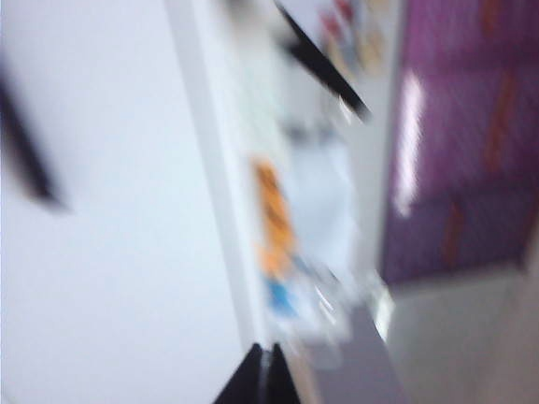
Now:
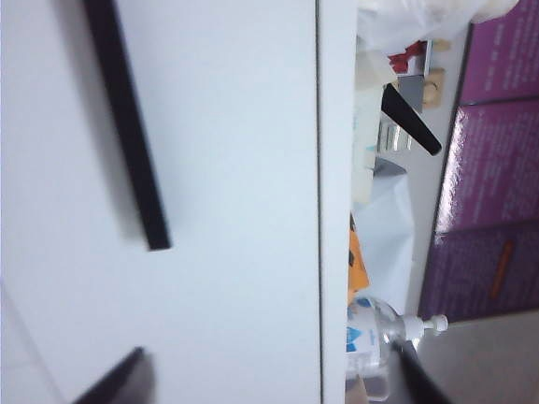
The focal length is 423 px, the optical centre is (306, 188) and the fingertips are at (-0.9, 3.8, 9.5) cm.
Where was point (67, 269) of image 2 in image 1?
out of view
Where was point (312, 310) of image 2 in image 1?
[223, 269]
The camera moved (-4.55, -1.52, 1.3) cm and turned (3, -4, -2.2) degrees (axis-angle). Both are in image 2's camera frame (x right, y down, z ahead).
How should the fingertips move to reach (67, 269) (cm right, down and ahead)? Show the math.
Match in image 1: out of view, so can't triangulate
Depth ~ 25.4 cm
Right of the camera ~ -14.2 cm
Down from the camera ~ 4.9 cm
From the fingertips = (right, down, depth) - fingertips = (-14.2, 4.9, 25.4) - (-0.9, 3.8, 9.5) = (-13.3, 1.1, 15.9) cm
Between the fingers? no
